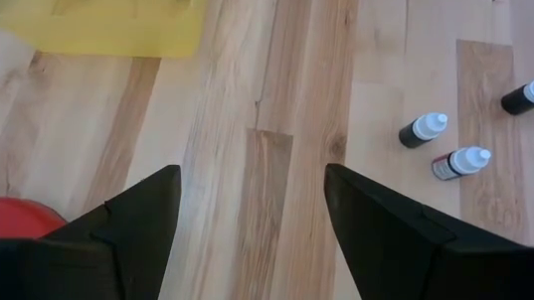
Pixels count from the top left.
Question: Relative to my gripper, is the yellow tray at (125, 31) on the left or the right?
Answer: left

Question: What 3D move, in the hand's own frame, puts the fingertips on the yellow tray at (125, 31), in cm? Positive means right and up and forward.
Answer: (-9.3, 3.7, 17.7)

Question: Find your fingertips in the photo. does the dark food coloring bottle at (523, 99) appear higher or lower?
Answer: higher

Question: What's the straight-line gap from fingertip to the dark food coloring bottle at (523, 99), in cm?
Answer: 26.1

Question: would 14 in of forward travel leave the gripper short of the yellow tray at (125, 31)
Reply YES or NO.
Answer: NO

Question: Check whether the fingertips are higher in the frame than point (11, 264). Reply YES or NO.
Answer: YES

